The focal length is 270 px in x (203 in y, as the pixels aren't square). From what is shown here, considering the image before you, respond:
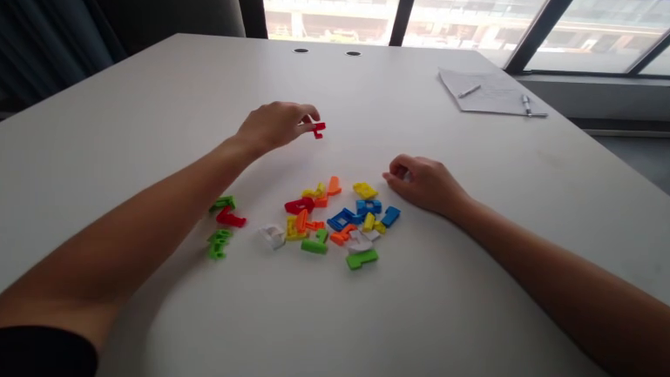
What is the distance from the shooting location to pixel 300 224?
37.1 centimetres

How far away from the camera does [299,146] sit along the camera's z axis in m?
0.48

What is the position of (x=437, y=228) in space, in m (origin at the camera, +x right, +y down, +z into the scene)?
(0.139, 0.069, 0.397)

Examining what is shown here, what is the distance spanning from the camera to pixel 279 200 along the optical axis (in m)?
0.42

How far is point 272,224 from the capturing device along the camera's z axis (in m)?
0.38

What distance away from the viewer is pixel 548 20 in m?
1.27

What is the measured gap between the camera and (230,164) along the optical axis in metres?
0.33

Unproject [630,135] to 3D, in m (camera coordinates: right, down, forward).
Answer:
(1.970, -0.467, 1.750)

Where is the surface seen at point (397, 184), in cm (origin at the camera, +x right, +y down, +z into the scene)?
(9.3, -1.0, 42.0)

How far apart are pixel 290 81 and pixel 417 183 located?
1.19m

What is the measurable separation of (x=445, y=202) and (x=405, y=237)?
0.09 m

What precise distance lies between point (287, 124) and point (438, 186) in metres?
0.24

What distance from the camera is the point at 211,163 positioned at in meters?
0.31

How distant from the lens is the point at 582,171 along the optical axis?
1.680ft

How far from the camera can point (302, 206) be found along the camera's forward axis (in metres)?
0.41

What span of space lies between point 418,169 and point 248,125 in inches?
10.11
